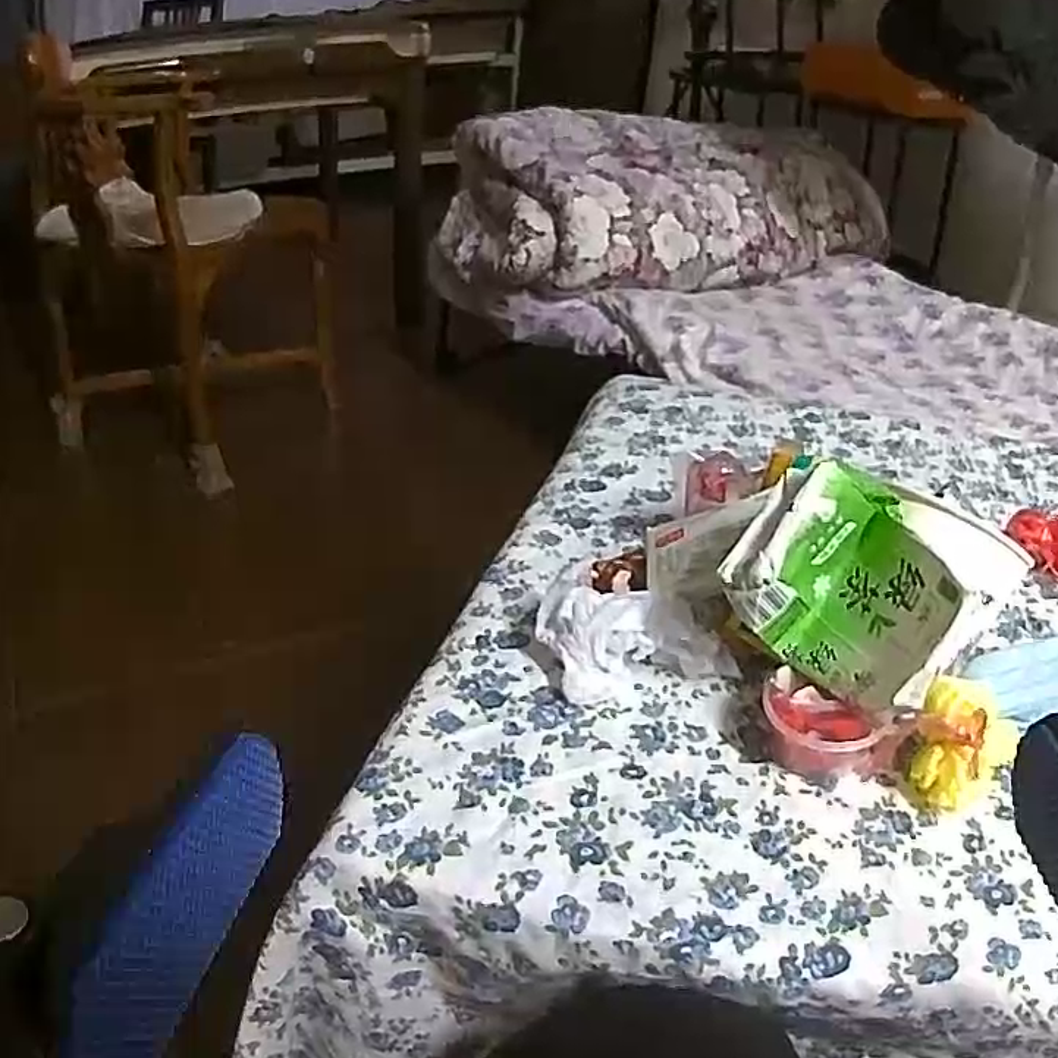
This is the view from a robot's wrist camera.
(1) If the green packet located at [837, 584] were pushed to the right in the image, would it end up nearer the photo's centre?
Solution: No
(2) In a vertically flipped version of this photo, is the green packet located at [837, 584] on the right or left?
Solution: Right
